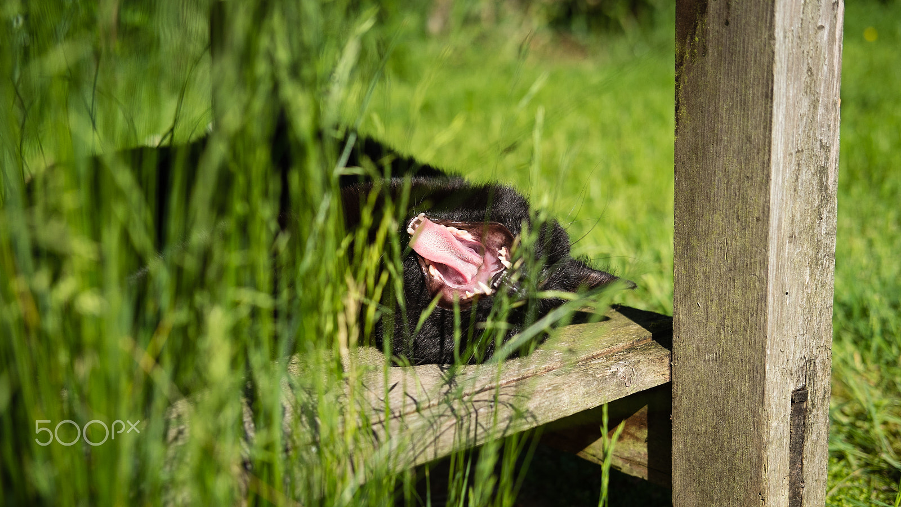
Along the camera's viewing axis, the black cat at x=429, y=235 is 0.563 m out.
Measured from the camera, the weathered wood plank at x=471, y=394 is 0.470 m away.
